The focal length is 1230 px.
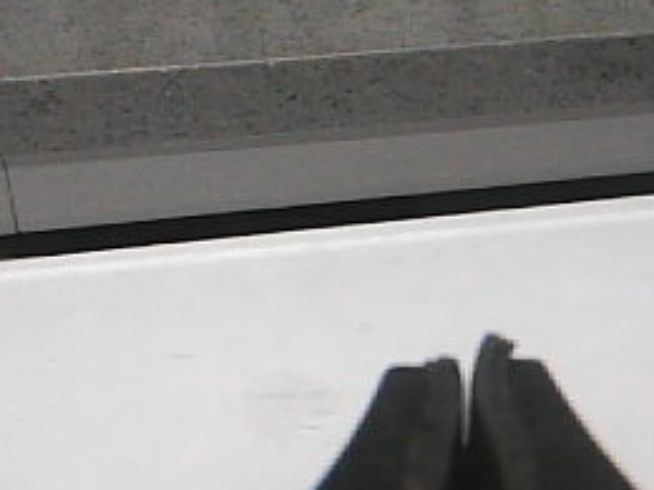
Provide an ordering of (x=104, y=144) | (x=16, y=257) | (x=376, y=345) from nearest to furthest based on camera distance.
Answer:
1. (x=376, y=345)
2. (x=104, y=144)
3. (x=16, y=257)

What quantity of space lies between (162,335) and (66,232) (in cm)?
9.6

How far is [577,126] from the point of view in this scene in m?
0.61

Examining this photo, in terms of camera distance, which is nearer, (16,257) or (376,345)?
(376,345)

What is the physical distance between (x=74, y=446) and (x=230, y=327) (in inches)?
3.50

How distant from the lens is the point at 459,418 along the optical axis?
0.372 ft

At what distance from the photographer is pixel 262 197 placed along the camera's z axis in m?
0.62

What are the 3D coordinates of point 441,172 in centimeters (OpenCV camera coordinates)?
(5.8, -3.7, 62.0)

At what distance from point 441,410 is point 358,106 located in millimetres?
480

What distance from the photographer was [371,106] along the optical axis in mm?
586

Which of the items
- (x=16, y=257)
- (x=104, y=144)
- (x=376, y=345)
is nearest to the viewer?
(x=376, y=345)

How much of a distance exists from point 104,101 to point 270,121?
0.07 metres

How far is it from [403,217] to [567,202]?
0.287 ft

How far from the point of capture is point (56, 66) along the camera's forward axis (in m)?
0.57

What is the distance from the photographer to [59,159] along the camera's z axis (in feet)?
1.95

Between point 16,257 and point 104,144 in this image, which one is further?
point 16,257

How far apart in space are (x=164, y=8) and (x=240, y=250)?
0.13 metres

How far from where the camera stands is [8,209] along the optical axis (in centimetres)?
61.0

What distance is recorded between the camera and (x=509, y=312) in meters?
0.56

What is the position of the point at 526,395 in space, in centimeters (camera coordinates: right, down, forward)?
(1.8, 1.4, 11.1)

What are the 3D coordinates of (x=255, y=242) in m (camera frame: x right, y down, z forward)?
(-0.035, -0.002, 0.618)

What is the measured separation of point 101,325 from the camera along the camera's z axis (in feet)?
1.86
